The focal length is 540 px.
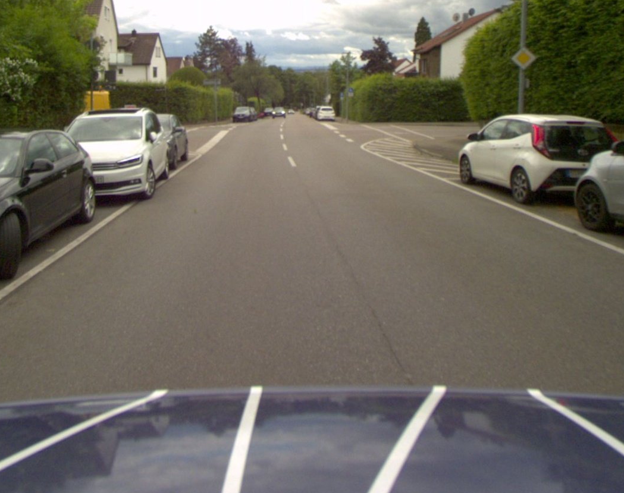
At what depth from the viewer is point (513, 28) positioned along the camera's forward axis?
55.6 feet

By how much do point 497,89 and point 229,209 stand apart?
13743 millimetres

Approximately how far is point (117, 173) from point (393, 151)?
13.8 m

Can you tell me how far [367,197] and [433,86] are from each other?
3385 centimetres

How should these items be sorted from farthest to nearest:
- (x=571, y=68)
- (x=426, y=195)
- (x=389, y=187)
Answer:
(x=571, y=68), (x=389, y=187), (x=426, y=195)

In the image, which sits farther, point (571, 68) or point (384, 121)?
point (384, 121)

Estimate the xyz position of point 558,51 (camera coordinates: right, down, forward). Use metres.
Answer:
(6.70, -5.31, 14.74)

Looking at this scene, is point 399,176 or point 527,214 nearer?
point 527,214

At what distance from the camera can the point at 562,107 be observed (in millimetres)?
15475

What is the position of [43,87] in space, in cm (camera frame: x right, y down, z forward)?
(-731, -420, 1355)

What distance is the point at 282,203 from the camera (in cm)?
961

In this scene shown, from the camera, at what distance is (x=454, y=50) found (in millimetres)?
48288

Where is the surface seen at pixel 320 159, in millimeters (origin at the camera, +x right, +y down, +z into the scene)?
(226, -2884, 17839)

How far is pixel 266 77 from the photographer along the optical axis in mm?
73335

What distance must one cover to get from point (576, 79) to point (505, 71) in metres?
3.78

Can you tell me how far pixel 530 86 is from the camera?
16.8 m

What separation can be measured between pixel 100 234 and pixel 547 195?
21.7 ft

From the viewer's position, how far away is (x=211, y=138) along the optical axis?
26954 mm

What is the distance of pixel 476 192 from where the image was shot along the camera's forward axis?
11041 mm

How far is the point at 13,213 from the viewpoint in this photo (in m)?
5.24

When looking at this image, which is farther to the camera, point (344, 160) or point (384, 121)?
point (384, 121)

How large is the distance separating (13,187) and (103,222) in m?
2.00

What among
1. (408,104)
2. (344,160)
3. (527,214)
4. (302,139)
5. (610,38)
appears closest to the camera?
(527,214)
